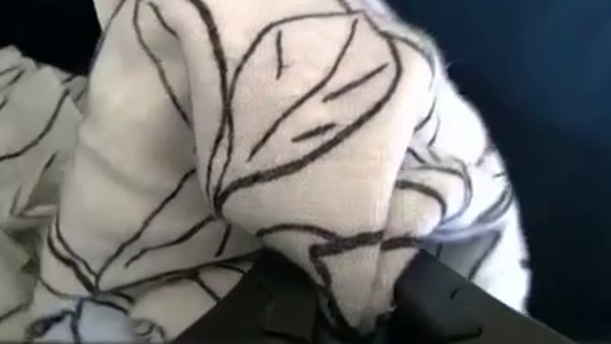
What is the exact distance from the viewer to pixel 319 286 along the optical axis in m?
0.08

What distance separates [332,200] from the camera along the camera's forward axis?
82 millimetres

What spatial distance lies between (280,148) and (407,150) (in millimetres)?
23

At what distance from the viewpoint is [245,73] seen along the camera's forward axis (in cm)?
8.8

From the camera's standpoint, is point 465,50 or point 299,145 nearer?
point 299,145

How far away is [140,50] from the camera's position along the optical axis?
99 millimetres

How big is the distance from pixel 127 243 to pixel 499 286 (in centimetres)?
7.3

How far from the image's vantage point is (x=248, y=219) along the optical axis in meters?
0.09

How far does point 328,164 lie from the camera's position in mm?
83

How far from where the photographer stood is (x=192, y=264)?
0.340ft

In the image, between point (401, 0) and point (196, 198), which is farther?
point (401, 0)

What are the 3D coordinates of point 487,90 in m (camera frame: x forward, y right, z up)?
(0.233, 0.081, 0.036)

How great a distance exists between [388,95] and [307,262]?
1.21 inches

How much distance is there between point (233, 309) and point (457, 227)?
46 millimetres

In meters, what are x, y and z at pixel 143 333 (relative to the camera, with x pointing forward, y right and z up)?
(0.106, -0.033, -0.033)

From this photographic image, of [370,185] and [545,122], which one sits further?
[545,122]

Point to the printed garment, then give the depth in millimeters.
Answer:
(245, 137), 87 millimeters

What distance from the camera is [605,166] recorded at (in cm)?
23.8
